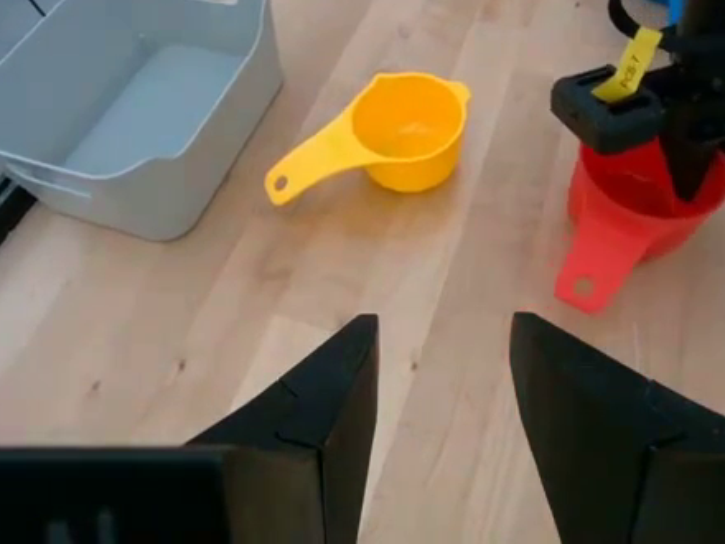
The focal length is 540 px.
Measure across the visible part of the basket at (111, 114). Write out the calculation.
Actual size ≈ 15.4 cm
Edges: (50, 14), (238, 151)
Size in the image = √((238 - 50)² + (151 - 14)²) = 233 px
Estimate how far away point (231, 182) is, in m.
0.386
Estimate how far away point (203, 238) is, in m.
0.363
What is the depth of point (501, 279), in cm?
33.5
